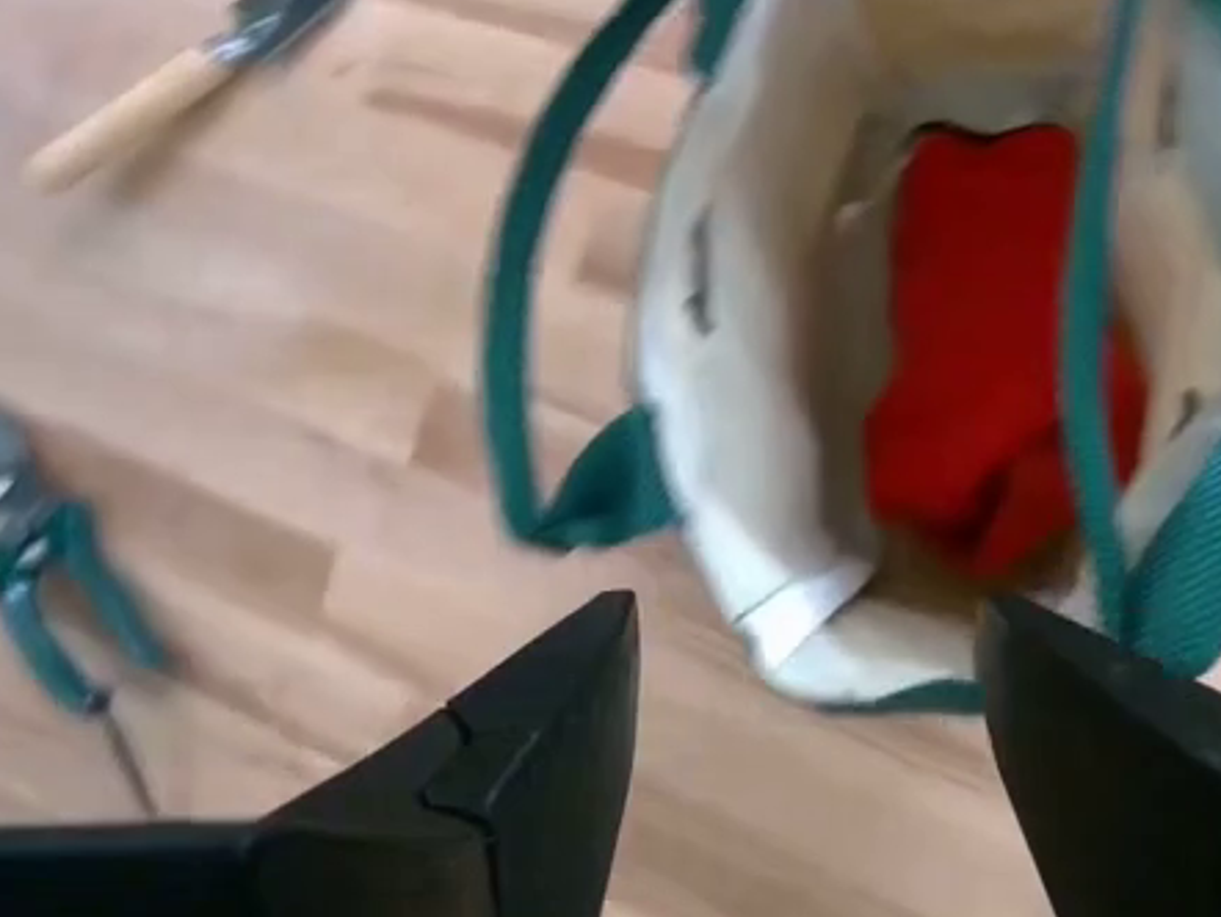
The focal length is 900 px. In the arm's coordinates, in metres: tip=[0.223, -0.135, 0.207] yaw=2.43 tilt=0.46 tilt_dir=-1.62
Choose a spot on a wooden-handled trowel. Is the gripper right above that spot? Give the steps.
Wooden-handled trowel: at (92, 139)
Where the gripper would land: (938, 531)
Offset right in the image ≈ -0.358 m
Offset up in the image ≈ 0.160 m
Image right, in the arm's axes = (cos(yaw), sin(yaw)) = (cos(2.43), sin(2.43)) = (-0.757, 0.653)
Image up, in the arm's axes = (-sin(yaw), cos(yaw)) = (-0.653, -0.757)
Move = offset right · image right + offset up · image up = -0.358 · (-0.757, 0.653) + 0.160 · (-0.653, -0.757) = (0.167, -0.355) m
Target = tip + move = (0.223, -0.135) + (0.167, -0.355) = (0.390, -0.490) m
Length of the move = √(0.167² + (-0.355)²) = 0.392 m
Lined up (within 0.02 m)? 0.392 ≥ 0.02, so no
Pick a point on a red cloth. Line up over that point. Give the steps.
Red cloth: at (962, 440)
Where the gripper would land: (938, 531)
Offset right in the image ≈ 0.008 m
Offset up in the image ≈ 0.026 m
Image right, in the arm's axes = (cos(yaw), sin(yaw)) = (cos(2.43), sin(2.43)) = (-0.757, 0.653)
Image up, in the arm's axes = (-sin(yaw), cos(yaw)) = (-0.653, -0.757)
Move = offset right · image right + offset up · image up = 0.008 · (-0.757, 0.653) + 0.026 · (-0.653, -0.757) = (-0.023, -0.014) m
Target = tip + move = (0.223, -0.135) + (-0.023, -0.014) = (0.200, -0.149) m
Length of the move = √((-0.023)² + (-0.014)²) = 0.027 m
Lined up already (within 0.02 m)? 0.027 ≥ 0.02, so no
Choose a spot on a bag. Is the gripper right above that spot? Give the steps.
Bag: at (852, 56)
Where the gripper would land: (938, 531)
Offset right in the image ≈ -0.024 m
Offset up in the image ≈ 0.139 m
Image right, in the arm's axes = (cos(yaw), sin(yaw)) = (cos(2.43), sin(2.43)) = (-0.757, 0.653)
Image up, in the arm's axes = (-sin(yaw), cos(yaw)) = (-0.653, -0.757)
Move = offset right · image right + offset up · image up = -0.024 · (-0.757, 0.653) + 0.139 · (-0.653, -0.757) = (-0.073, -0.121) m
Target = tip + move = (0.223, -0.135) + (-0.073, -0.121) = (0.150, -0.256) m
Length of the move = √((-0.073)² + (-0.121)²) = 0.141 m
Lined up (within 0.02 m)? 0.141 ≥ 0.02, so no
